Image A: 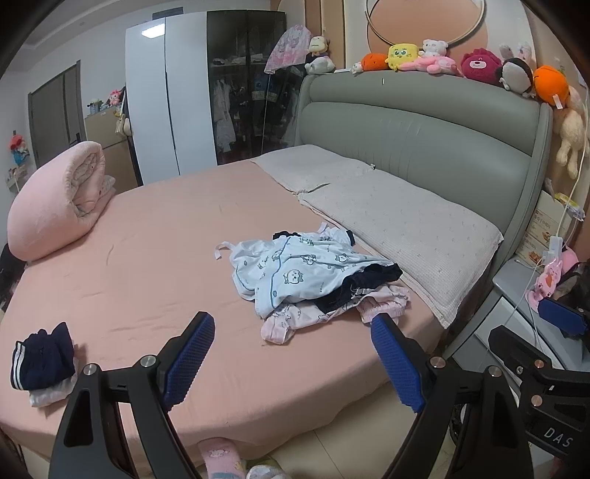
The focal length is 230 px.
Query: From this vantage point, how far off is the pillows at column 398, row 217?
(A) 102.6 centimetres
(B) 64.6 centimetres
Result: B
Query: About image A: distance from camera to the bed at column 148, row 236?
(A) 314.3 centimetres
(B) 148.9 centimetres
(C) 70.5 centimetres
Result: C
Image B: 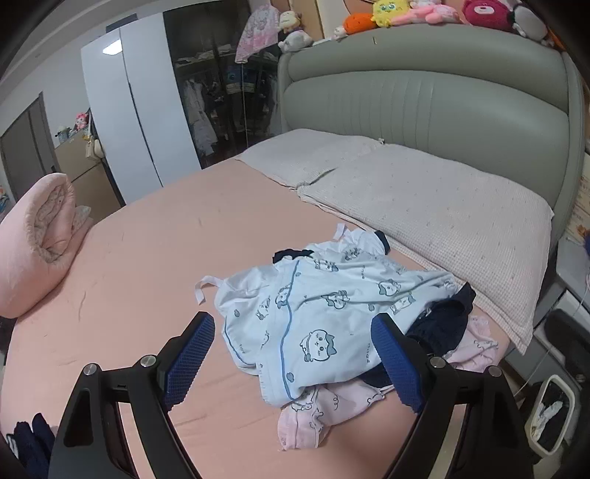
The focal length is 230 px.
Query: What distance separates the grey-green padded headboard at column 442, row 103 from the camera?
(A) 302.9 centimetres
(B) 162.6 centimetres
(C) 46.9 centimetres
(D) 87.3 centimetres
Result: C
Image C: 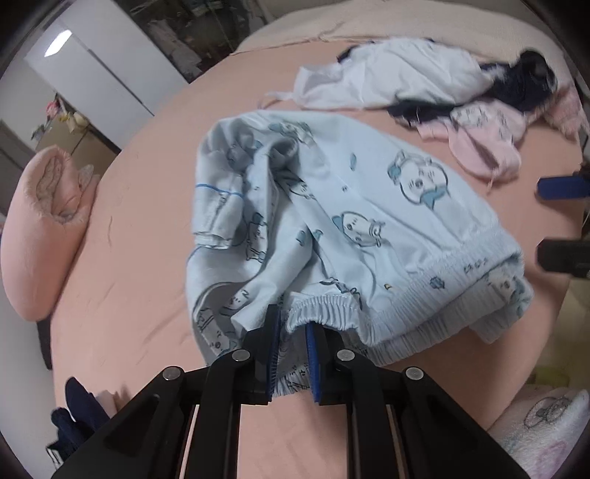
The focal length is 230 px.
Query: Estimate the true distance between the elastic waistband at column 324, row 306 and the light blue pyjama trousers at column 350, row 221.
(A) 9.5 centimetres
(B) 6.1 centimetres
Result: B
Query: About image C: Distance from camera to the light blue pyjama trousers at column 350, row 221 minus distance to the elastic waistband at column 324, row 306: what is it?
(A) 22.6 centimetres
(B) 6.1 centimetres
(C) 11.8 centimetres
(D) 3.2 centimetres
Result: D
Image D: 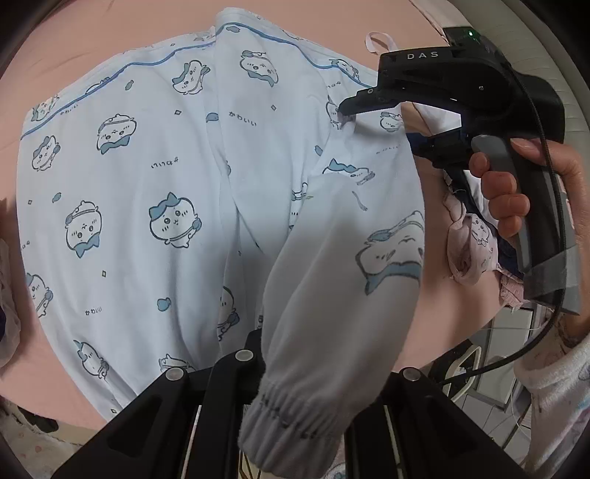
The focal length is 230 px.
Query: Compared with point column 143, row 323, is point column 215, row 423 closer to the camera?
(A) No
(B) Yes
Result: B
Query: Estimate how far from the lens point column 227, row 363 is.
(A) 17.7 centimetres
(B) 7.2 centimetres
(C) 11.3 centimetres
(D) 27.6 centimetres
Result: B
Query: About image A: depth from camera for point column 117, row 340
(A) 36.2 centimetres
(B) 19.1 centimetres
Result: A
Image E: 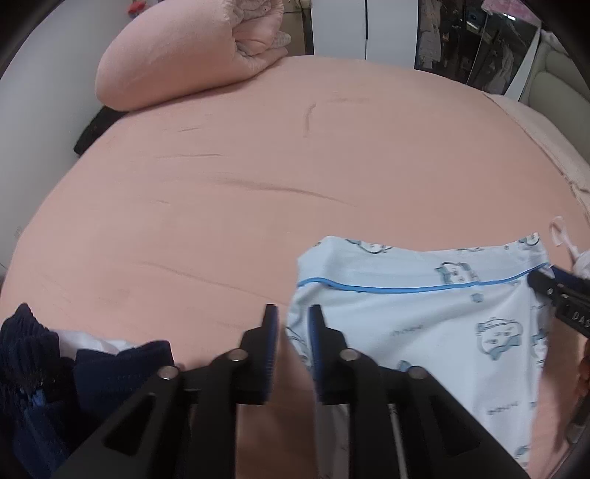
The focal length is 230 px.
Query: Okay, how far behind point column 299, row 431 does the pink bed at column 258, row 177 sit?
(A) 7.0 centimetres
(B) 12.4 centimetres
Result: B
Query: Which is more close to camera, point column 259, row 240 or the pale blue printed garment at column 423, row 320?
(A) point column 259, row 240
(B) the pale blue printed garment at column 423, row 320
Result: B
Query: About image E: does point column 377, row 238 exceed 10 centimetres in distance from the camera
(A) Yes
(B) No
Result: A
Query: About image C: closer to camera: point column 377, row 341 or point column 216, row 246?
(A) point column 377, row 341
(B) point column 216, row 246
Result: A
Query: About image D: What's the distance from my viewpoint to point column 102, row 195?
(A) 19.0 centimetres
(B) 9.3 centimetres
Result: B
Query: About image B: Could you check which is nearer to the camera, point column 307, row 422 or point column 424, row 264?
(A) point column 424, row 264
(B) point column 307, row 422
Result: B
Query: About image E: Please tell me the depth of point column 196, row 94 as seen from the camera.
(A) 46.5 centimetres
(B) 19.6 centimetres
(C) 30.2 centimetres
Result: A
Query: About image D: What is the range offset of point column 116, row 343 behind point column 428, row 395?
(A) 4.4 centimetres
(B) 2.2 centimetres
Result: A
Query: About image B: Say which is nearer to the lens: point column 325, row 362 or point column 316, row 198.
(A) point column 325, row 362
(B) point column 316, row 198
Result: A
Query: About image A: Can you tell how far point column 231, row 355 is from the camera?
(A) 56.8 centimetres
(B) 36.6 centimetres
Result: B
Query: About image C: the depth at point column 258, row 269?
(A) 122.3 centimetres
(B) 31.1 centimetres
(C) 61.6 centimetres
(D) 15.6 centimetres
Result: D
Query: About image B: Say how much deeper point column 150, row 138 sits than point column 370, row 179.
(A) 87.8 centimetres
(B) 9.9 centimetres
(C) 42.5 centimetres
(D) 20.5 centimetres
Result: A
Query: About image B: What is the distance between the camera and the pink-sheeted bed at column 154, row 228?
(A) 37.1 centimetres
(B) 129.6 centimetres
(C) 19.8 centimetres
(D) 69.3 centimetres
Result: D
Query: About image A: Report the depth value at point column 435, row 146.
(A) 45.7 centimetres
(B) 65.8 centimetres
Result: B
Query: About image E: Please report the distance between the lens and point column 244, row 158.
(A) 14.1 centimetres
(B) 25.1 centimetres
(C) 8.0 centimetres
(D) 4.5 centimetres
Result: B
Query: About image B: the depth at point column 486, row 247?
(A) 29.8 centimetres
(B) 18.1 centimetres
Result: A
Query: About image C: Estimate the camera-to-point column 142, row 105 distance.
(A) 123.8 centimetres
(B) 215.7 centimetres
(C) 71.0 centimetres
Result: A
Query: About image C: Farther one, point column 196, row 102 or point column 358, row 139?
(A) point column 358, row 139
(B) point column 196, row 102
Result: B
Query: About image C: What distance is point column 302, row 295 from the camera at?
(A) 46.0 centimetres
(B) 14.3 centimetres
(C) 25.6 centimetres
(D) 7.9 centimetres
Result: B
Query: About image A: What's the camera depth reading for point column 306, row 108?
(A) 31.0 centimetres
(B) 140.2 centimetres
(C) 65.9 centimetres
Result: B
